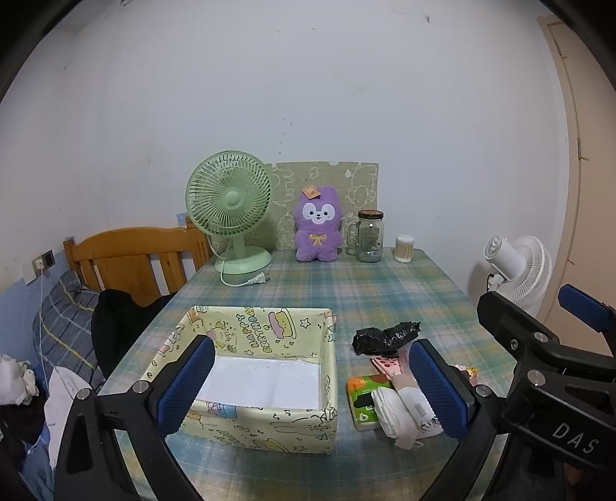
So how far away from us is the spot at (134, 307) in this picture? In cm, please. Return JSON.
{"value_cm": 73.6}

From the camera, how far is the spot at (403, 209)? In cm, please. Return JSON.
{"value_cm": 71.7}

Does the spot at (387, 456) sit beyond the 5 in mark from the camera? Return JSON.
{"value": true}

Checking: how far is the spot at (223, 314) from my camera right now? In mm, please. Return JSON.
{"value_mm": 300}

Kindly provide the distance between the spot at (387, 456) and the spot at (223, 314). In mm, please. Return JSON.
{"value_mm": 273}

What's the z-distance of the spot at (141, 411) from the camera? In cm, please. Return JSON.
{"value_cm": 5.1}

